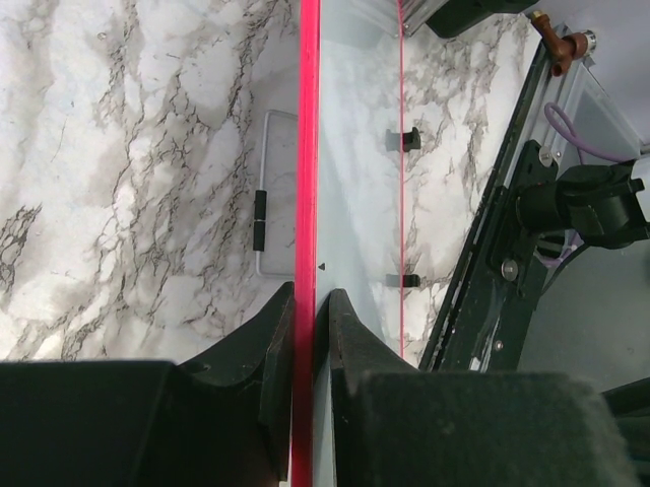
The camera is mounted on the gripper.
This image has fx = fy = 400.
The surface at (451,253) lies at roughly forty-seven centimetres from the camera.
The photo places the surface at (50,134) at a depth of twenty-nine centimetres.
From where the picture was taken, the surface at (473,234) is about forty-nine centimetres away.
The estimated distance from the surface at (521,97) to the surface at (473,234) is twenty-two centimetres.
The estimated distance from the surface at (182,268) to the surface at (273,394) is twenty-six centimetres.
The z-distance from the camera to the surface at (182,268) is thirty-two centimetres.
